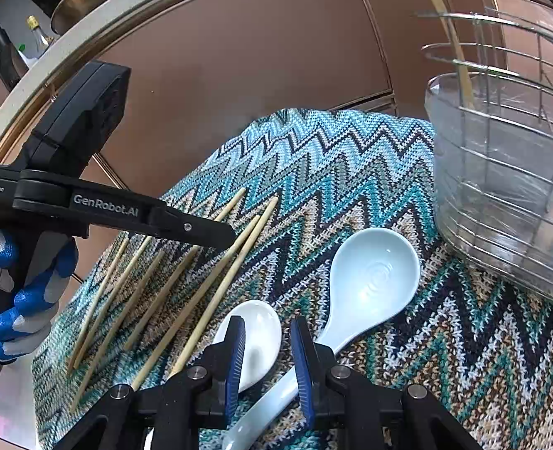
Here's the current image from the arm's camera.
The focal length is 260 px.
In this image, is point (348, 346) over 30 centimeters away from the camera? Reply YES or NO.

NO

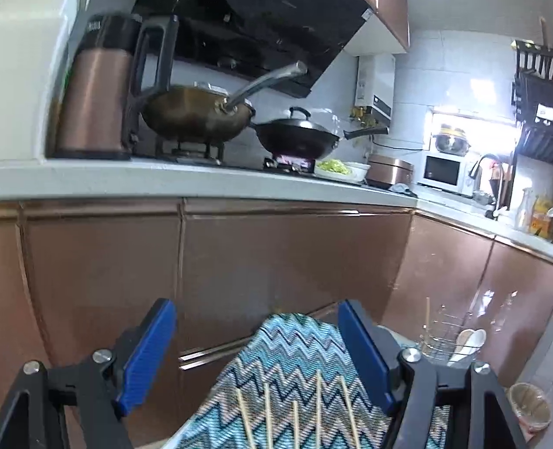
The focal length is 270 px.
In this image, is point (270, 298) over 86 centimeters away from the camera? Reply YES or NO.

NO

